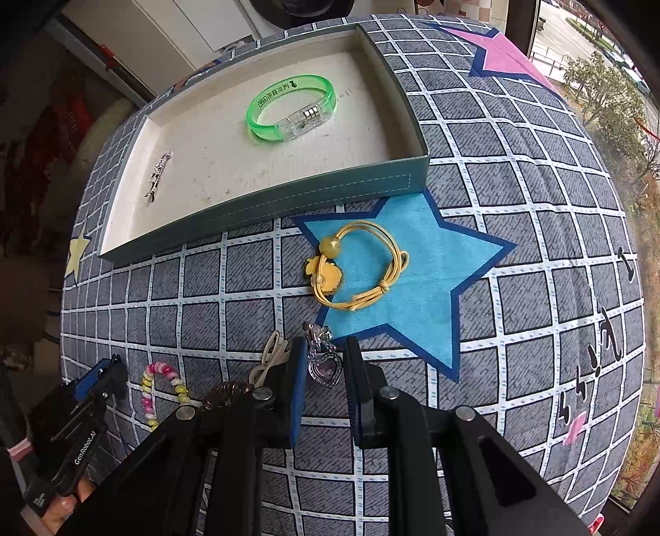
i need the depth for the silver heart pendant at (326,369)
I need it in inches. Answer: Roughly 4.8 in from the viewpoint.
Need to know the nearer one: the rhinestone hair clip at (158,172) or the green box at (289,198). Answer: the green box
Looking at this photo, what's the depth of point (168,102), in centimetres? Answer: Estimated at 21.6 cm.
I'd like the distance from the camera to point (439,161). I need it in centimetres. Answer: Approximately 14.2 cm.
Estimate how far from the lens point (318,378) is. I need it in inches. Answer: Roughly 4.9 in.
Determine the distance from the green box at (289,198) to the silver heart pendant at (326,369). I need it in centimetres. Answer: Around 9.6 cm, point to point.
